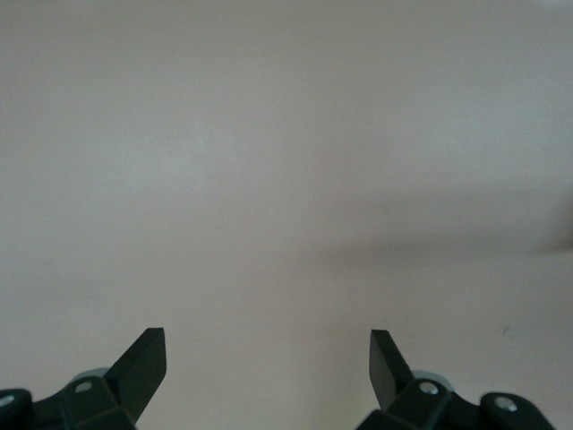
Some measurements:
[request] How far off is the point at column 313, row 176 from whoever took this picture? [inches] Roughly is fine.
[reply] 24in
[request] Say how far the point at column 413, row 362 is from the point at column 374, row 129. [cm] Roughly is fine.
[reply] 44cm
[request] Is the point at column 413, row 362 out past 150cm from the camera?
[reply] no
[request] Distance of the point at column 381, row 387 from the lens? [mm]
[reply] 137mm
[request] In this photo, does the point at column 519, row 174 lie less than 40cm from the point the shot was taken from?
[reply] no
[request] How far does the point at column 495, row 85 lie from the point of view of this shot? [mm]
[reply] 596mm
